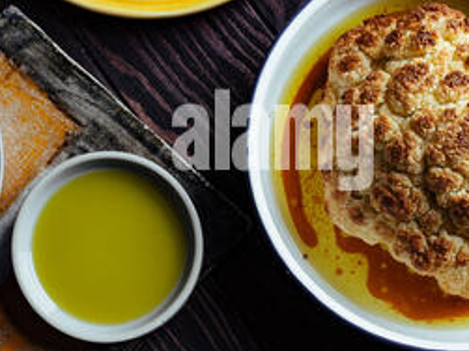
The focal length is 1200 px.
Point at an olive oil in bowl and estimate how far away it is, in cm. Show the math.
Location: (107, 247)
Edges: (36, 310), (178, 182)
Apparent size = √((178 - 36)² + (310 - 182)²) = 191 px
Actual size ≈ 10.4 cm
Depth = focal length × actual size / apparent size = 1200 × 10.4 / 191 = 65.3 cm
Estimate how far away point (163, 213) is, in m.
0.66
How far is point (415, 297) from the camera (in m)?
0.65
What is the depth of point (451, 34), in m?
0.61
